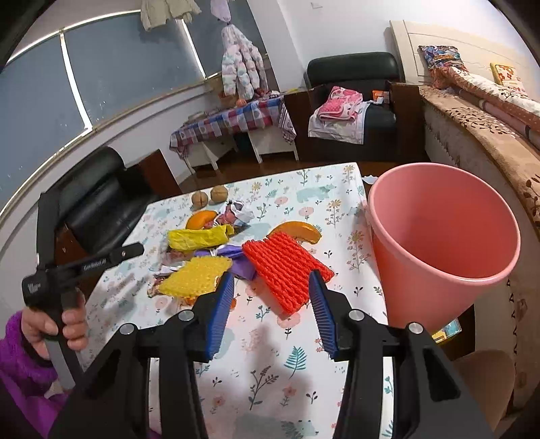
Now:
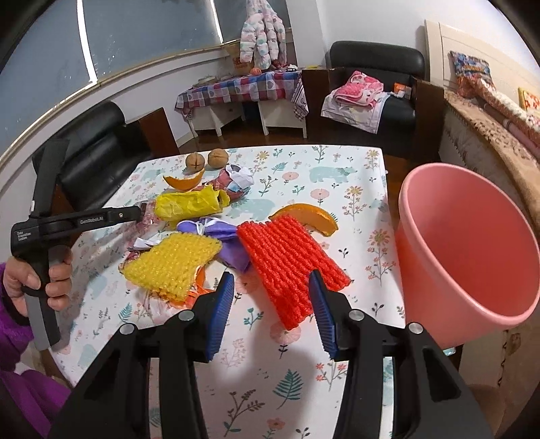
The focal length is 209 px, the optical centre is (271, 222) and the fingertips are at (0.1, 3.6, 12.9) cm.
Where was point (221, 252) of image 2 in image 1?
[232, 267]
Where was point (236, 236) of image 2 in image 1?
[242, 253]
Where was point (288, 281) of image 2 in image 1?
[284, 279]
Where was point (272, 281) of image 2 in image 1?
[272, 280]
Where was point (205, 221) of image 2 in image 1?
[216, 247]
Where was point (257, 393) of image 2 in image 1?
[272, 368]
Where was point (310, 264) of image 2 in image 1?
[300, 265]
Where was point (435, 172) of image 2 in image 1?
[402, 172]
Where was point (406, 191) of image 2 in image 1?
[371, 196]
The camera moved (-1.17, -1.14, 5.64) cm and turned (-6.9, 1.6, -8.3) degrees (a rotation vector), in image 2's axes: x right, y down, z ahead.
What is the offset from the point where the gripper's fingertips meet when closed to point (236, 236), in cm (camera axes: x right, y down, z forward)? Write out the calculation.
Same point in image 1: (242, 253)
Lens distortion: small
Without the rotation = (242, 253) rotated by (6.9, -1.6, 8.3) degrees = (234, 223)
Disparity in y = 223 − 236 = -13 px
Pixels from centre = 223 − 222 = 1 px
Depth = (focal length × move down − pixels from centre × move ahead) / disparity = (209 × (-1.14) − 1 × 5.64) / (-13) = (-238.26 − 5.64) / (-13) = -243.9 / (-13) = 18.8 cm
Right of the camera = (x − centre x) × depth / focal length = (236 − 271) × 18.8 / 209 = -3.1 cm
Down from the camera = (y − centre y) × depth / focal length = (236 − 222) × 18.8 / 209 = 1.3 cm
From the fingertips = (right, down, depth) − fingertips = (-3.1, 1.3, 18.8) − (0.1, 3.6, 12.9) = (-3.2, -2.3, 5.9) cm
Between the fingers? no
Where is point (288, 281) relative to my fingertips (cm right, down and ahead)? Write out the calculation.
Same point in image 1: (284, 279)
Lens distortion: small
Without the rotation = (284, 279) rotated by (6.9, -1.6, 8.3) degrees = (272, 254)
Disparity in y = 254 − 281 = -27 px
Pixels from centre = 254 − 222 = 32 px
Depth = (focal length × move down − pixels from centre × move ahead) / disparity = (209 × (-1.14) − 32 × 5.64) / (-27) = (-238.26 − 180.48) / (-27) = -418.74 / (-27) = 15.5 cm
Right of the camera = (x − centre x) × depth / focal length = (288 − 271) × 15.5 / 209 = 1.3 cm
Down from the camera = (y − centre y) × depth / focal length = (281 − 222) × 15.5 / 209 = 4.4 cm
From the fingertips = (right, down, depth) − fingertips = (1.3, 4.4, 15.5) − (0.1, 3.6, 12.9) = (1.2, 0.8, 2.6) cm
Between the fingers? no
